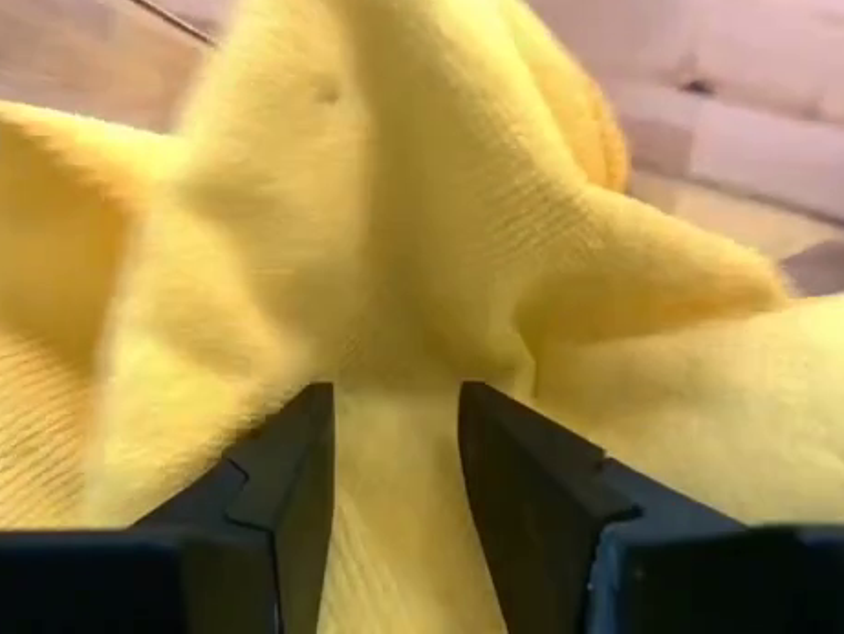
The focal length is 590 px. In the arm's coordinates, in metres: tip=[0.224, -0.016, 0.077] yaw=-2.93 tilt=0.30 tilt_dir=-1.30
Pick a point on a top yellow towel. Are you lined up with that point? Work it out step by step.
Top yellow towel: at (398, 349)
Going straight down, the gripper lands at: (402, 396)
Error right in the image ≈ -0.001 m
Error up in the image ≈ 0.009 m
Image right, in the arm's axes = (cos(yaw), sin(yaw)) = (cos(-2.93), sin(-2.93)) = (-0.978, -0.210)
Image up, in the arm's axes = (-sin(yaw), cos(yaw)) = (0.210, -0.978)
Move = error right × image right + error up × image up = -0.001 × (-0.978, -0.210) + 0.009 × (0.210, -0.978) = (0.003, -0.009) m
Goal = tip + move = (0.224, -0.016) + (0.003, -0.009) = (0.227, -0.025) m
Length of the move = √(0.003² + (-0.009)²) = 0.009 m
Lined up (within 0.02 m)? 0.009 < 0.02, so yes
